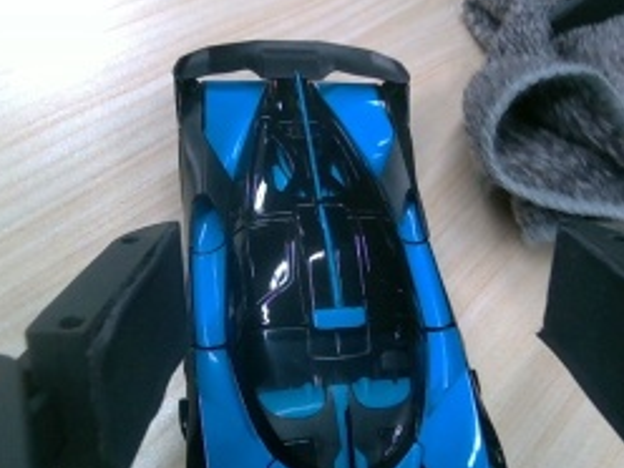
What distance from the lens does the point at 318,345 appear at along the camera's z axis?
0.120 metres

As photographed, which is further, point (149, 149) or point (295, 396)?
point (149, 149)

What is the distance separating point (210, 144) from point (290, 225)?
33 mm

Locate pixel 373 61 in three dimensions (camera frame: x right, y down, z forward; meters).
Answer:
(0.018, -0.051, 0.162)

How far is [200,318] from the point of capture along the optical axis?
12.4 centimetres

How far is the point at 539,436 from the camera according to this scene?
14.7 centimetres

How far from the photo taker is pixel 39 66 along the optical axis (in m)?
0.185

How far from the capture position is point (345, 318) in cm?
12.2

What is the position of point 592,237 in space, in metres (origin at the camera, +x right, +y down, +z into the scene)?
(0.045, 0.001, 0.088)

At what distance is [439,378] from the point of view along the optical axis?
0.411 ft

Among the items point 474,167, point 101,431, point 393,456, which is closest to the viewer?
point 101,431

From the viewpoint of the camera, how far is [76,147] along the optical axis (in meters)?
0.171

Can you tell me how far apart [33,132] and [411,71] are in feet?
0.453

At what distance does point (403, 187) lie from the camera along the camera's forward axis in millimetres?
149

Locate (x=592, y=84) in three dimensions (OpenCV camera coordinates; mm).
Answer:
(83, -44, 159)

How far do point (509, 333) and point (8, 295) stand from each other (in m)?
0.140

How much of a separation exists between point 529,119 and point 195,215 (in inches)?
4.52

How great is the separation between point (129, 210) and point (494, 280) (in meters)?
0.114

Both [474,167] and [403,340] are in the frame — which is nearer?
[403,340]

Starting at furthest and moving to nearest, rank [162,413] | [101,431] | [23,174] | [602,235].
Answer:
[23,174]
[162,413]
[602,235]
[101,431]

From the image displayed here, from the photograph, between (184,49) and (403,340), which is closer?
(403,340)

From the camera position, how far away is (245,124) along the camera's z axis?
0.482ft

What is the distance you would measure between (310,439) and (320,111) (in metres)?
0.084
